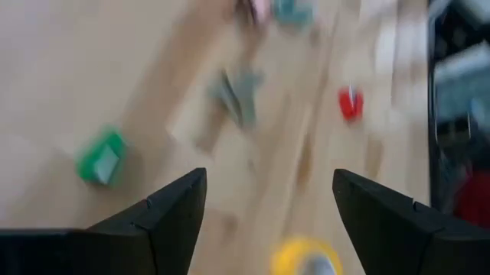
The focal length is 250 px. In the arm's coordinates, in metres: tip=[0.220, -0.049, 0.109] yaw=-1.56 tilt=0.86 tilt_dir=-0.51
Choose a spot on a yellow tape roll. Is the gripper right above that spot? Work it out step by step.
Yellow tape roll: at (300, 249)
Where the gripper would land: (189, 207)
Error right in the image: about 0.112 m
Error up in the image: about -0.035 m
Image right, in the arm's axes = (cos(yaw), sin(yaw)) = (cos(-1.56), sin(-1.56)) = (0.011, -1.000)
Image up, in the arm's axes = (-sin(yaw), cos(yaw)) = (1.000, 0.011)
Move = error right * image right + error up * image up = 0.112 * (0.011, -1.000) + (-0.035) * (1.000, 0.011) = (-0.034, -0.112) m
New position = tip + move = (0.220, -0.049) + (-0.034, -0.112) = (0.186, -0.161) m
Length of the move = sqrt((-0.034)^2 + (-0.112)^2) = 0.117 m
Lined up (within 0.02 m)? 0.117 >= 0.02, so no
